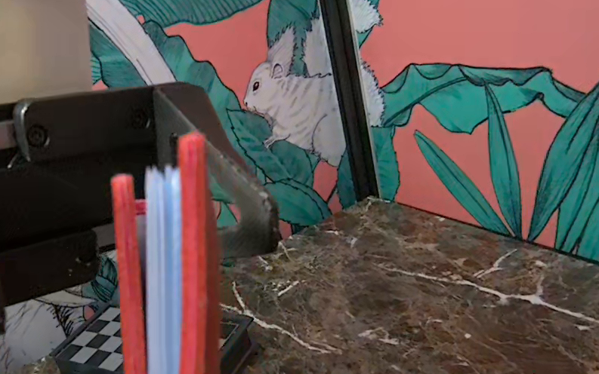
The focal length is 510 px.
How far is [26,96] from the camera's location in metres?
0.17

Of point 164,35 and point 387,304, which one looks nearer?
point 387,304

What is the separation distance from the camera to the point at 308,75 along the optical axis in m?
0.89

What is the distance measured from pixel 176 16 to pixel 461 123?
0.42 metres

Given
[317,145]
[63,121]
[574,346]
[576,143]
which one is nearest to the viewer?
[63,121]

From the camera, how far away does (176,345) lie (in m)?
0.07

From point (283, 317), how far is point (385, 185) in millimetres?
358

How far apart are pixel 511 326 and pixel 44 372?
560 millimetres

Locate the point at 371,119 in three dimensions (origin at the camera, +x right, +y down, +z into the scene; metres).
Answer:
(0.106, -0.100, 0.912)

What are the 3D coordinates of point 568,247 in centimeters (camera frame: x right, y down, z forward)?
(30.4, 7.2, 70.0)

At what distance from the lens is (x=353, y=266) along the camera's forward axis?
2.390ft

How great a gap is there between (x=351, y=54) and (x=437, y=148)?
20.1cm

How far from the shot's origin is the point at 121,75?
0.71 meters

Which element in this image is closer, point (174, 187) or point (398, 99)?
point (174, 187)

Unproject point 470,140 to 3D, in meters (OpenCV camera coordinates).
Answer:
(0.214, -0.053, 0.763)

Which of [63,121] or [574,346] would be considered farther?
[574,346]

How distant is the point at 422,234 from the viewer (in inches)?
30.40

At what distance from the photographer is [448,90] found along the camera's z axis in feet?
2.53

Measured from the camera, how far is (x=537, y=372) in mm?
504

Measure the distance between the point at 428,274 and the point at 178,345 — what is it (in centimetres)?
63.6

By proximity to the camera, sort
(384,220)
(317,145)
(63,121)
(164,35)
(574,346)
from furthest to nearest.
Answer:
(317,145), (384,220), (164,35), (574,346), (63,121)

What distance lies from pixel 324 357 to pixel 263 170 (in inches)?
14.52

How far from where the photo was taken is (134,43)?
28.11 inches
